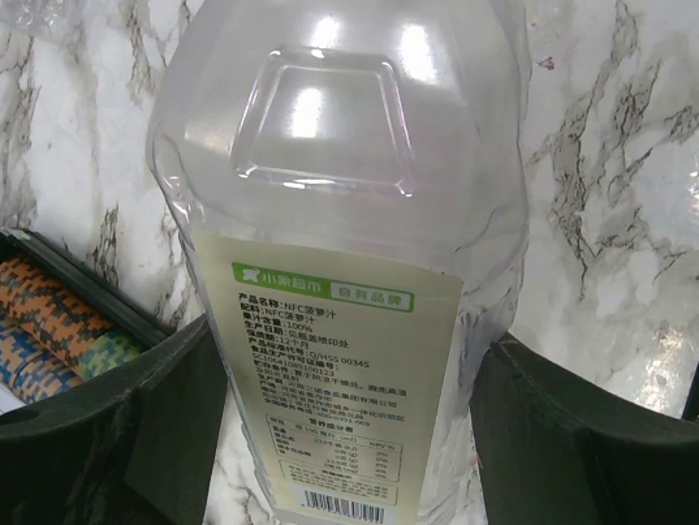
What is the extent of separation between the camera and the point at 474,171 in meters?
0.087

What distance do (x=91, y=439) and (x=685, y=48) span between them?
11.64 inches

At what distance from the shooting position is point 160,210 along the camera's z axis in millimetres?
359

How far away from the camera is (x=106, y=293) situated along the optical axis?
1.147 ft

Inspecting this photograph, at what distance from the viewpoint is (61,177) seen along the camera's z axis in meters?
0.393

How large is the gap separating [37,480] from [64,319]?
0.312 m

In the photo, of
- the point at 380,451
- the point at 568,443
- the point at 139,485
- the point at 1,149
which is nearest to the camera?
the point at 568,443

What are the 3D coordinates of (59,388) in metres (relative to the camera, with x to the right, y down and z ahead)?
(-0.189, 0.082, 0.339)

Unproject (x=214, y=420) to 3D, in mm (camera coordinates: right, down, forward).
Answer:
(-33, 38, 125)

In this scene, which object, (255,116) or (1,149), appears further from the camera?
(1,149)

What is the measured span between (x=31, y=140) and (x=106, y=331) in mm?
182

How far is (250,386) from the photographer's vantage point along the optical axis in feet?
0.413

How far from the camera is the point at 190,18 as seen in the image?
0.349 metres

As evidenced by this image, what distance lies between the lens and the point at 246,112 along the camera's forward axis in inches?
3.50

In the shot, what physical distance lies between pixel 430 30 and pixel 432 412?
0.082 meters

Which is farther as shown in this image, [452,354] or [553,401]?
[452,354]

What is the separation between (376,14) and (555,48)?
0.222 m

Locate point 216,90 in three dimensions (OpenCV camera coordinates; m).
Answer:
(-0.023, -0.030, 0.091)

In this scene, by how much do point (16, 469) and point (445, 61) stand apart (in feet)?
0.269

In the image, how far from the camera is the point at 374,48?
0.082 meters

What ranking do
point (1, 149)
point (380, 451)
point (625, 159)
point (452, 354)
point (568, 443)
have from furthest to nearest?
point (1, 149) > point (625, 159) > point (380, 451) > point (452, 354) > point (568, 443)

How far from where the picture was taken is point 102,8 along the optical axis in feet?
1.235

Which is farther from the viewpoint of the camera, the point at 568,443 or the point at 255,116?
the point at 255,116
